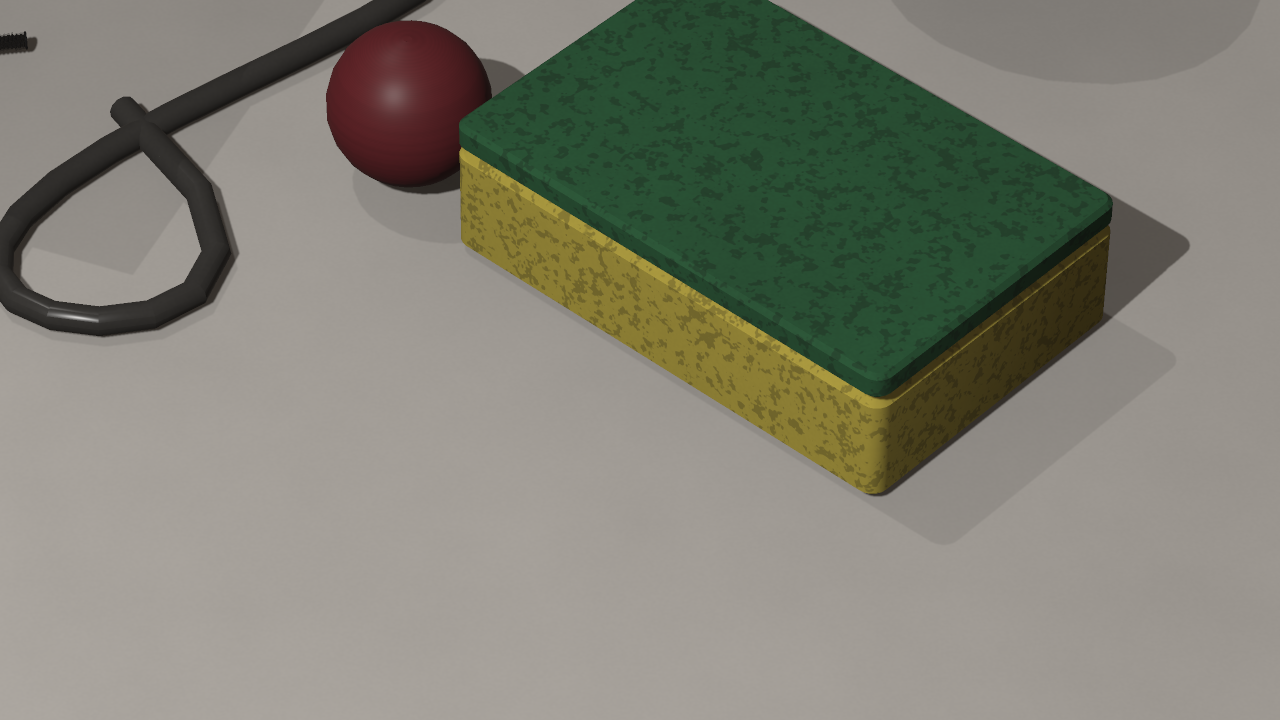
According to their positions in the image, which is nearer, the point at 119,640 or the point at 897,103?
the point at 119,640

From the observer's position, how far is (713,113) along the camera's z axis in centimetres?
106.1

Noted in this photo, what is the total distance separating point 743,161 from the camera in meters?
1.051

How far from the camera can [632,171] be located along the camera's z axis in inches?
41.27

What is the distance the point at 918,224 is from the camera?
1.038m

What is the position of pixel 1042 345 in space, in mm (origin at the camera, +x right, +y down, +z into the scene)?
(77, -3, 1048)

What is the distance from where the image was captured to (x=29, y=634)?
1000 millimetres

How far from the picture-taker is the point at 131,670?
0.994m

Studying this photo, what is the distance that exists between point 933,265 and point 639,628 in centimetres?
9.0

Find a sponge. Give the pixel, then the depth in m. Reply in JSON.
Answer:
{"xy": [786, 227], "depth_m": 1.037}

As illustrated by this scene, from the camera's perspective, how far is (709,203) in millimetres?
1042

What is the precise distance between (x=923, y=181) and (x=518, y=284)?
0.275 feet

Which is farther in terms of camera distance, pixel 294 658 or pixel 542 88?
pixel 542 88

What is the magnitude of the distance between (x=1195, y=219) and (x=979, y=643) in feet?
0.417

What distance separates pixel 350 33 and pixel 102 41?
0.051 m

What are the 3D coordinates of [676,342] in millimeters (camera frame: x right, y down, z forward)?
(7, -3, 1044)

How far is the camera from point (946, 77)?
3.673 feet
